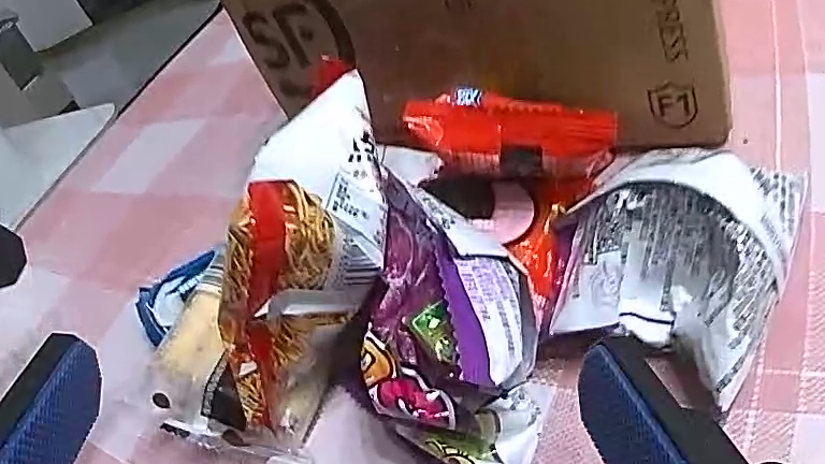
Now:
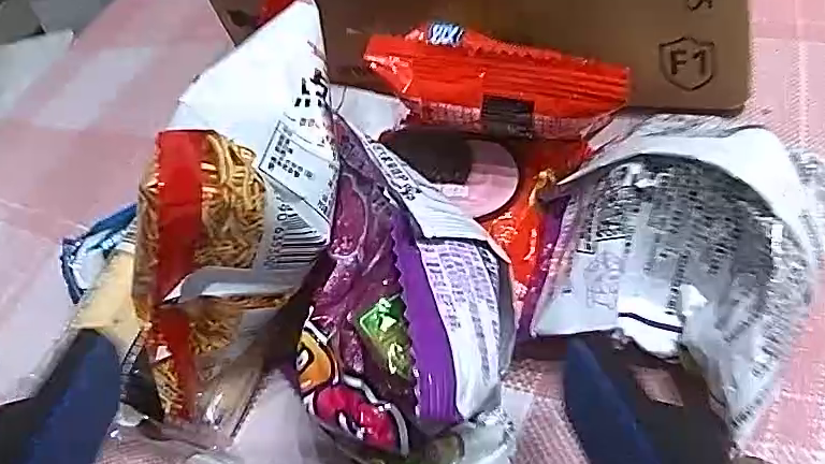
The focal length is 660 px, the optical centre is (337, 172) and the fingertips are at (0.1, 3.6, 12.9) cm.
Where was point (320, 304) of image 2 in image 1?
[378, 319]
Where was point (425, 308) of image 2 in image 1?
[463, 307]
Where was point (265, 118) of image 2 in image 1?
[326, 171]
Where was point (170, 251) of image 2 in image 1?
[258, 278]
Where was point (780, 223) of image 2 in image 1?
[743, 227]
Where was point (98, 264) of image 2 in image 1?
[177, 305]
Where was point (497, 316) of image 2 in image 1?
[519, 312]
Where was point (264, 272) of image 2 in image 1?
[332, 293]
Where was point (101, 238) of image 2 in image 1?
[177, 284]
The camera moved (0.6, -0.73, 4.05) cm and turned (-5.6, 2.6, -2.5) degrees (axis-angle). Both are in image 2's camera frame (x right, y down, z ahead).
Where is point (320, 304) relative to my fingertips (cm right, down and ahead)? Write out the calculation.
Match in image 1: (378, 319)
Lens distortion: small
Corrected for the turn = (378, 319) rotated by (5.6, -2.6, 2.5) degrees = (343, 253)
Parallax in y = 253 - 304 = -51 px
Pixels from centre = 253 - 172 = 81 px
Depth = (focal length · move down - pixels from centre · move ahead) / parallax = (660 · (-0.73) - 81 · 4.05) / (-51) = (-481.8 - 328.05) / (-51) = -809.85 / (-51) = 15.9 cm
Right of the camera = (x - centre x) · depth / focal length = (320 - 337) · 15.9 / 660 = -0.4 cm
Down from the camera = (y - centre y) · depth / focal length = (304 - 172) · 15.9 / 660 = 3.2 cm
Offset = (right, down, depth) - fingertips = (-0.4, 3.2, 15.9) - (0.1, 3.6, 12.9) = (-0.5, -0.4, 3.0) cm
If I closed now, would that point be between the fingertips? no
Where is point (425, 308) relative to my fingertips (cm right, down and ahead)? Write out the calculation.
Match in image 1: (463, 307)
Lens distortion: small
Corrected for the turn = (463, 307) rotated by (5.6, -2.6, 2.5) degrees = (426, 245)
Parallax in y = 245 - 308 = -63 px
Pixels from centre = 245 - 172 = 73 px
Depth = (focal length · move down - pixels from centre · move ahead) / parallax = (660 · (-0.73) - 73 · 4.05) / (-63) = (-481.8 - 295.65) / (-63) = -777.45 / (-63) = 12.3 cm
Right of the camera = (x - centre x) · depth / focal length = (425 - 337) · 12.3 / 660 = 1.6 cm
Down from the camera = (y - centre y) · depth / focal length = (308 - 172) · 12.3 / 660 = 2.5 cm
Offset = (right, down, depth) - fingertips = (1.6, 2.5, 12.3) - (0.1, 3.6, 12.9) = (1.5, -1.1, -0.6) cm
If I closed now, would that point be between the fingertips? maybe
